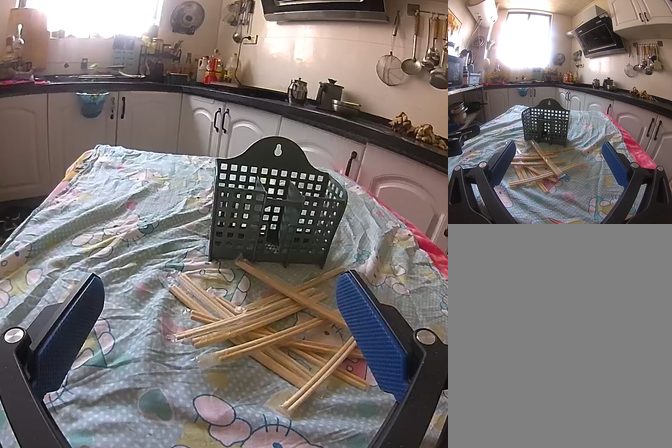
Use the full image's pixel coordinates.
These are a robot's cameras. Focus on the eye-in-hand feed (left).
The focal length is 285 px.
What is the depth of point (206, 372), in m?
0.219
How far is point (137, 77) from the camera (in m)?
1.793
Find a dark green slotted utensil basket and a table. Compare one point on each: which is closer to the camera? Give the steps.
Dark green slotted utensil basket: pixel (273, 213), depth ≈ 36.8 cm
Table: pixel (106, 229), depth ≈ 40.9 cm
Depths: 36.8 < 40.9
Closer: dark green slotted utensil basket
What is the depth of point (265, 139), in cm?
39.2
